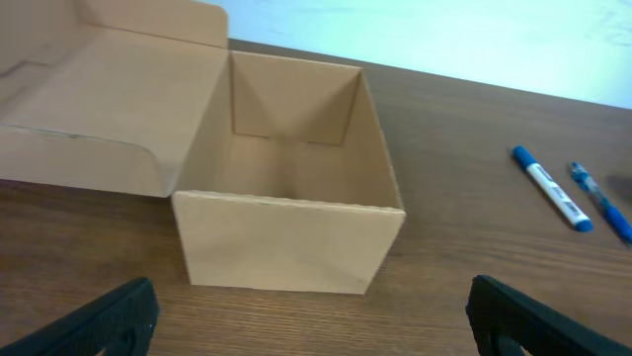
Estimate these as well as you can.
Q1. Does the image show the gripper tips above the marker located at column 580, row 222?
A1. No

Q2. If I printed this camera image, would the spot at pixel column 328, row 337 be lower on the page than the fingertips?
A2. Yes

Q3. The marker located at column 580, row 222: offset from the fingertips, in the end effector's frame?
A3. Right by 29.3 cm / down by 12.7 cm / forward by 22.6 cm

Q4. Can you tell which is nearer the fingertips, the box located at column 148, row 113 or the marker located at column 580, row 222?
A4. The box

